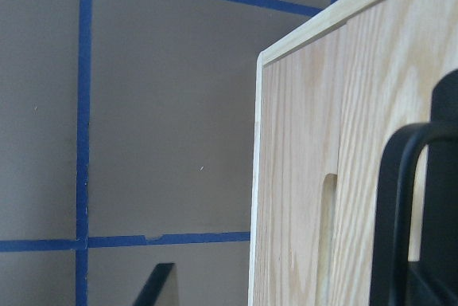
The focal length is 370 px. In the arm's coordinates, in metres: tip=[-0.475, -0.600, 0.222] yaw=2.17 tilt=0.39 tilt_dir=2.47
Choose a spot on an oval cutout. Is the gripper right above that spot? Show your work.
Oval cutout: at (324, 264)
Spot straight below the gripper: (194, 204)
Offset right in the picture ≈ 0.057 m
Offset up in the picture ≈ -0.023 m
Picture right, in the arm's axes = (cos(yaw), sin(yaw)) = (cos(2.17), sin(2.17)) = (-0.564, 0.826)
Picture up, in the arm's axes = (-sin(yaw), cos(yaw)) = (-0.826, -0.564)
Move = offset right × picture right + offset up × picture up = 0.057 × (-0.564, 0.826) + (-0.023) × (-0.826, -0.564) = (-0.013, 0.060) m
Goal = tip + move = (-0.475, -0.600) + (-0.013, 0.060) = (-0.488, -0.540) m
Length of the move = √((-0.013)² + 0.060²) = 0.061 m
Lined up (within 0.02 m)? 0.061 ≥ 0.02, so no
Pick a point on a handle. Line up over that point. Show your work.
Handle: at (393, 257)
Spot straight below the gripper: (194, 204)
Offset right in the picture ≈ 0.025 m
Offset up in the picture ≈ 0.013 m (as if seen from straight overhead; perspective puts the point's pixel below the landing spot)
Picture right, in the arm's axes = (cos(yaw), sin(yaw)) = (cos(2.17), sin(2.17)) = (-0.564, 0.826)
Picture up, in the arm's axes = (-sin(yaw), cos(yaw)) = (-0.826, -0.564)
Move = offset right × picture right + offset up × picture up = 0.025 × (-0.564, 0.826) + 0.013 × (-0.826, -0.564) = (-0.025, 0.013) m
Goal = tip + move = (-0.475, -0.600) + (-0.025, 0.013) = (-0.500, -0.587) m
Length of the move = √((-0.025)² + 0.013²) = 0.028 m
Already lined up (within 0.02 m)? 0.028 ≥ 0.02, so no
